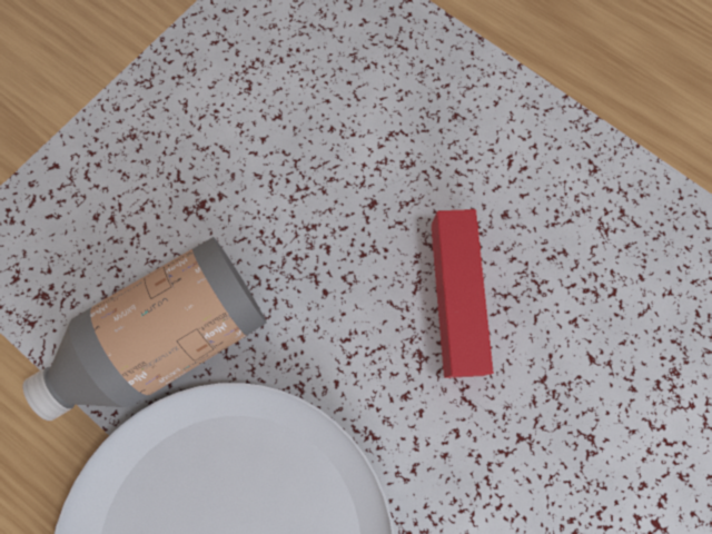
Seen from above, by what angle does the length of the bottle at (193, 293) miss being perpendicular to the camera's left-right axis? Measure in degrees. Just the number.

57

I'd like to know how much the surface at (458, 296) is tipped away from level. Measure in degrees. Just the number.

0

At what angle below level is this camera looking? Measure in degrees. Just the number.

76

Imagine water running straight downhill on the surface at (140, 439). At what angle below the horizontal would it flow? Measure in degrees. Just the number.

35

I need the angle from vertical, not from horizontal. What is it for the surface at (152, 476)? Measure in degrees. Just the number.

90

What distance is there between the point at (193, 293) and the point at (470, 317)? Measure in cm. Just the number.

17.3

